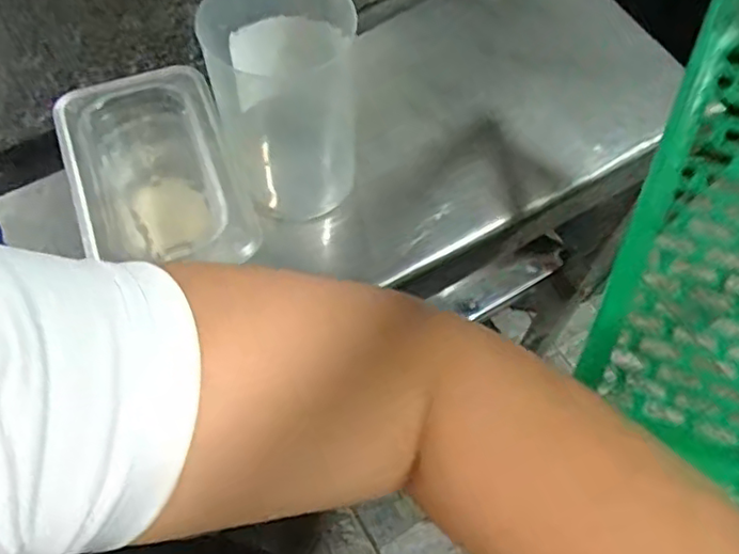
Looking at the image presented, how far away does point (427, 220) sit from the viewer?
56.9 centimetres

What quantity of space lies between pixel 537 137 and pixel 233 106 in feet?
0.88

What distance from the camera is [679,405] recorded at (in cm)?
47.6

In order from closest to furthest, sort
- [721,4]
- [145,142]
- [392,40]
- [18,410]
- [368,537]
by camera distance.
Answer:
[18,410], [721,4], [145,142], [392,40], [368,537]

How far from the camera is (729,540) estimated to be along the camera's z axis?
0.21 m

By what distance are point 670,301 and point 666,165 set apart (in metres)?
0.09

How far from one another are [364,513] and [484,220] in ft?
2.80

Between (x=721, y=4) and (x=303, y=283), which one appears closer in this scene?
(x=303, y=283)

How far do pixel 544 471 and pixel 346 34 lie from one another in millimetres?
387

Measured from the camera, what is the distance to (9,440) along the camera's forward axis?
6.10 inches

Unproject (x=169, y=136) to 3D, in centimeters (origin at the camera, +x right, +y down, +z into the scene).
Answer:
(-15.3, -10.8, 52.7)

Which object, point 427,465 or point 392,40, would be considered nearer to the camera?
point 427,465

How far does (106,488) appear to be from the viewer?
0.17 metres

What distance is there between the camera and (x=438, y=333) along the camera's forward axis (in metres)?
0.24

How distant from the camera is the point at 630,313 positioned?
475 millimetres

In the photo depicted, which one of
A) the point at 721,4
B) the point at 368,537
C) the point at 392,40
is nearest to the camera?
the point at 721,4

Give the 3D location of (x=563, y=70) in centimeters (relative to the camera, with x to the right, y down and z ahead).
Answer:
(19.3, -20.5, 67.4)

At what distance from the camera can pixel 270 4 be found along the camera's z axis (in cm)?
47.7

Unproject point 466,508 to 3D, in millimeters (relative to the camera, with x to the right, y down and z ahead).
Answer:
(32, 77, 227)

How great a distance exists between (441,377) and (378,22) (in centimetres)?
53.4

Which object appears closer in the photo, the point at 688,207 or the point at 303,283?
the point at 303,283

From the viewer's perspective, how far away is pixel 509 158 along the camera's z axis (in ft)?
1.95

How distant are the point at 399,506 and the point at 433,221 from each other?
84.8 cm
